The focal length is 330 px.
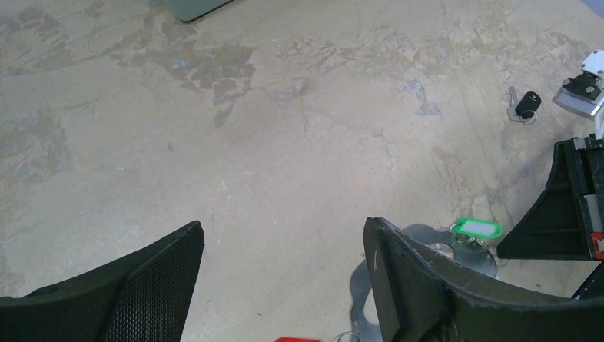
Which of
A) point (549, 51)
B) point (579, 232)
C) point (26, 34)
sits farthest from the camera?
point (549, 51)

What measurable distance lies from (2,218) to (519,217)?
52.1 cm

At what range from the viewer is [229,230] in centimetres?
32.4

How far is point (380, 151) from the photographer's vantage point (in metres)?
0.372

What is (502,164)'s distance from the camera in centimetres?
38.1

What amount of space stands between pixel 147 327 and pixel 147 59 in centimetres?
37.1

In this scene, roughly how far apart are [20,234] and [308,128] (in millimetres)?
295

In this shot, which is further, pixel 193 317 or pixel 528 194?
pixel 528 194

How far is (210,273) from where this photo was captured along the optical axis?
308 mm

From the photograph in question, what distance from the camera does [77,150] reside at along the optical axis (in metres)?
0.339

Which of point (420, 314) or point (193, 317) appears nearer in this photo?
point (420, 314)

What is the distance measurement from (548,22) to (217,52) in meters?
0.481

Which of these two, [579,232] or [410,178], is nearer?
[579,232]

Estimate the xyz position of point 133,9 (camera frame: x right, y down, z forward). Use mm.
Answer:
(-212, -202, 411)

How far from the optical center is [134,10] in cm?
41.2

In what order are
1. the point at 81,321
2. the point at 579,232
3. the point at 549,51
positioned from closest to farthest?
the point at 81,321 → the point at 579,232 → the point at 549,51

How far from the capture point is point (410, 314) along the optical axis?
91mm

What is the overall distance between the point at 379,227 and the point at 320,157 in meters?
0.235

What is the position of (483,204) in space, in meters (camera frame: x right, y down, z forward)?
(0.200, 0.037, 0.360)

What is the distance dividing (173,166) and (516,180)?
15.08 inches

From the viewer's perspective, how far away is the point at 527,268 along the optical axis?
13.34 inches

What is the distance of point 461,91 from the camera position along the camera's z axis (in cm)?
41.4

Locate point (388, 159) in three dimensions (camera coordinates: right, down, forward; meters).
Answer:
(0.097, -0.013, 0.369)
